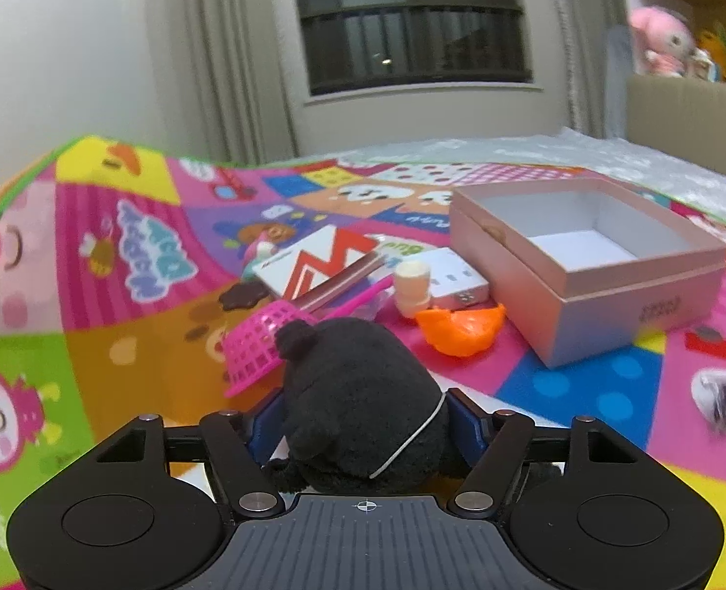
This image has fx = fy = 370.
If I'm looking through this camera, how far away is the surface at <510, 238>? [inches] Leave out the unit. 9.1
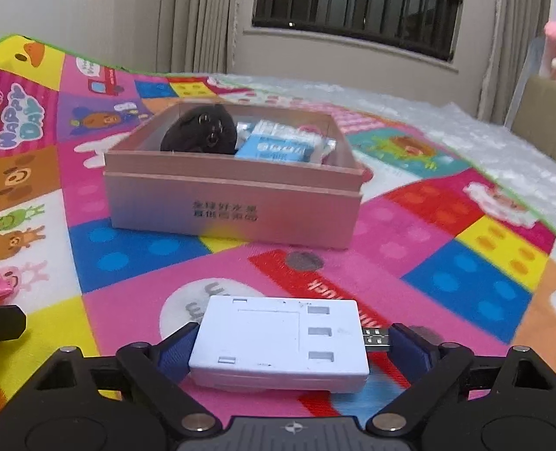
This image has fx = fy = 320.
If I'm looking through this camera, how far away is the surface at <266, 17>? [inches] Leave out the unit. 73.2
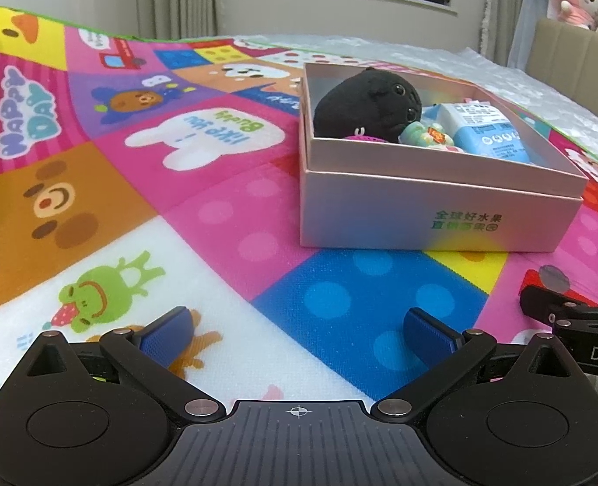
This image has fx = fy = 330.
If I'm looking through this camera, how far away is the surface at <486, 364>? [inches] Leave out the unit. 3.1
